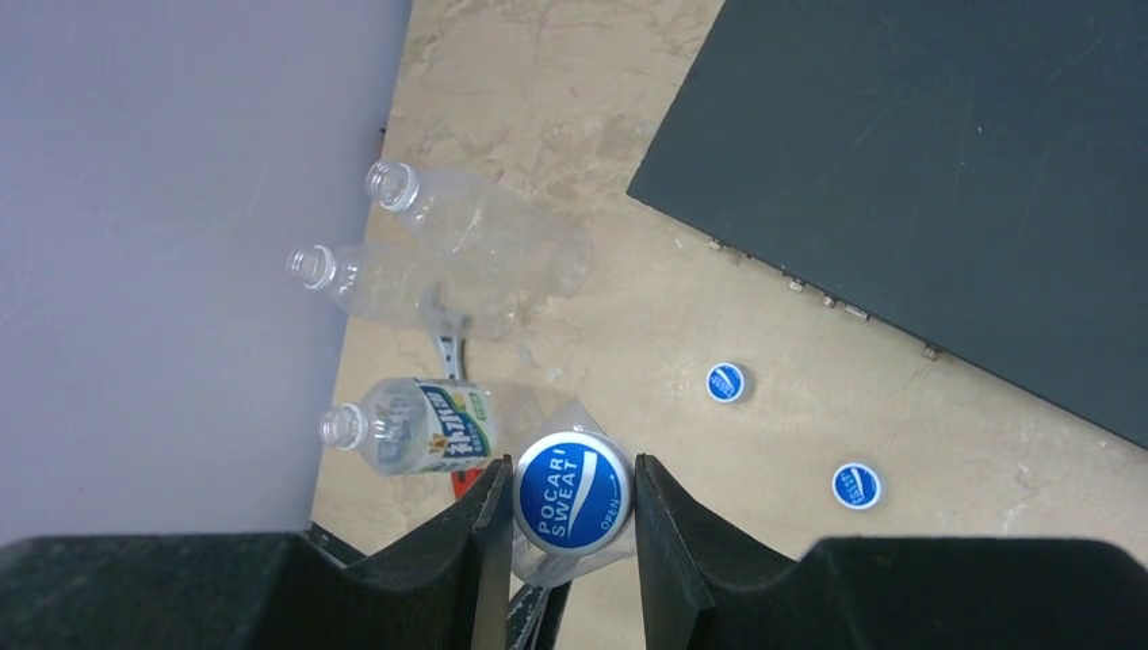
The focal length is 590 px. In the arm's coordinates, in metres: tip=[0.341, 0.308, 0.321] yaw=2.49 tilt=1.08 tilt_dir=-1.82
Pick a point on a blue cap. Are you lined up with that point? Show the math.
Blue cap: pixel (854, 477)
Spot straight below the gripper: (846, 462)
Gap right in the image ≈ 0.007 m
Gap up in the image ≈ -0.009 m
Image right, in the arm's axes = (cos(yaw), sin(yaw)) = (cos(2.49), sin(2.49)) = (-0.795, 0.606)
Image up, in the arm's axes = (-sin(yaw), cos(yaw)) = (-0.606, -0.795)
Move = gap right × image right + gap up × image up = 0.007 × (-0.795, 0.606) + (-0.009) × (-0.606, -0.795) = (0.000, 0.011) m
Target = tip + move = (0.341, 0.308) + (0.000, 0.011) = (0.341, 0.319) m
Distance to move = √(0.000² + 0.011²) = 0.011 m
Lined up (within 0.02 m)? 0.011 < 0.02, so yes
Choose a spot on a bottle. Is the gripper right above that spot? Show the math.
Bottle: pixel (467, 217)
Spot straight below the gripper: (846, 462)
Gap right in the image ≈ -0.195 m
Gap up in the image ≈ 0.168 m
Image right, in the arm's axes = (cos(yaw), sin(yaw)) = (cos(2.49), sin(2.49)) = (-0.795, 0.606)
Image up, in the arm's axes = (-sin(yaw), cos(yaw)) = (-0.606, -0.795)
Move = gap right × image right + gap up × image up = -0.195 × (-0.795, 0.606) + 0.168 × (-0.606, -0.795) = (0.053, -0.252) m
Target = tip + move = (0.341, 0.308) + (0.053, -0.252) = (0.394, 0.056) m
Distance to move = √(0.053² + (-0.252)²) = 0.258 m
Lined up (within 0.02 m)? 0.258 ≥ 0.02, so no
